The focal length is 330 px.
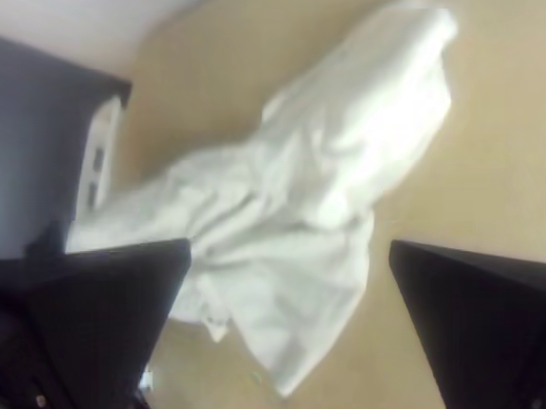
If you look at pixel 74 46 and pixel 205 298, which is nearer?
pixel 205 298

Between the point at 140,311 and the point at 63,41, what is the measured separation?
1469 mm

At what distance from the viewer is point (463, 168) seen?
210mm

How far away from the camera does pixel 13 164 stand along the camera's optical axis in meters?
1.171

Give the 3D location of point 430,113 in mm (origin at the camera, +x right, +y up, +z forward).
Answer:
(119, 67, 219)

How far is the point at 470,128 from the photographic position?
207 mm

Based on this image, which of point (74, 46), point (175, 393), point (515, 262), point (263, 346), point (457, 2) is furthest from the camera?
point (74, 46)

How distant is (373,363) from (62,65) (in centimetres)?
174.6

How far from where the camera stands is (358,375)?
0.247 metres

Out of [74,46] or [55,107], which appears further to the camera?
[55,107]

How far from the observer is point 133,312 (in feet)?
0.244

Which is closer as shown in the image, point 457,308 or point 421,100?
point 457,308

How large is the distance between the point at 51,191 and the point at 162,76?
114.6 centimetres

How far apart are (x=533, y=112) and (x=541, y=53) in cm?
5.1

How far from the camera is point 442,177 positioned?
0.221 meters

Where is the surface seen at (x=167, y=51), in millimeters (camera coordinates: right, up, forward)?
(-228, 315, 606)

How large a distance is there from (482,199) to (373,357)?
153 millimetres

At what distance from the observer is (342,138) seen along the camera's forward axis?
230 mm

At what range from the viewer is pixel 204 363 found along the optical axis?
0.390 meters

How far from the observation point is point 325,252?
0.869 ft

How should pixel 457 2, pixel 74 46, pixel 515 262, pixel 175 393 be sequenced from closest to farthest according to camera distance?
pixel 515 262 → pixel 457 2 → pixel 175 393 → pixel 74 46

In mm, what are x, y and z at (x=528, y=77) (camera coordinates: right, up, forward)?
(190, 89, 173)

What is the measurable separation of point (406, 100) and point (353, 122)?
43 millimetres
